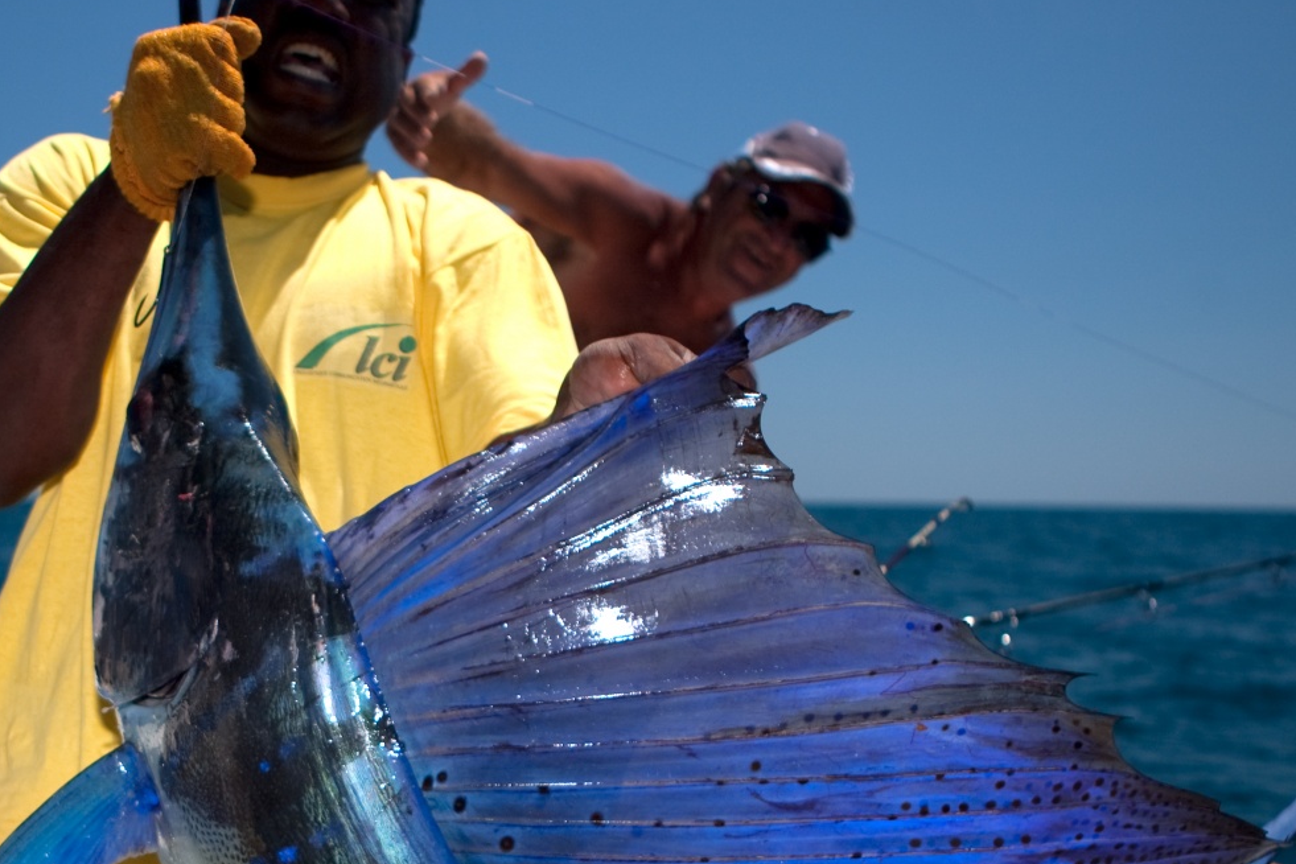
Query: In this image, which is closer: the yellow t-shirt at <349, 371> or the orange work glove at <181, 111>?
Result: the orange work glove
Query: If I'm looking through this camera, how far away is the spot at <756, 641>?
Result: 884 mm
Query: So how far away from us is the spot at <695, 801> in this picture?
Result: 874 mm
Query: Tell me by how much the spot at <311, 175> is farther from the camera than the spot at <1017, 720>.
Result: 524 mm
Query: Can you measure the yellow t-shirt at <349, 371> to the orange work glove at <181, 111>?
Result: 297 mm
